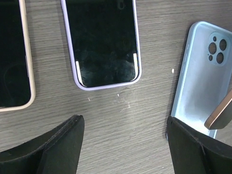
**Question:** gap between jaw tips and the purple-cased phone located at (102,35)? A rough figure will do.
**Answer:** roughly 4 inches

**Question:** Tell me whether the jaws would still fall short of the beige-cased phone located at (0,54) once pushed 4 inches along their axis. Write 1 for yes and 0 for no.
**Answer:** 0

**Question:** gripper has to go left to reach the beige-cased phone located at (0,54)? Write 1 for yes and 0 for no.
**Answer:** 1

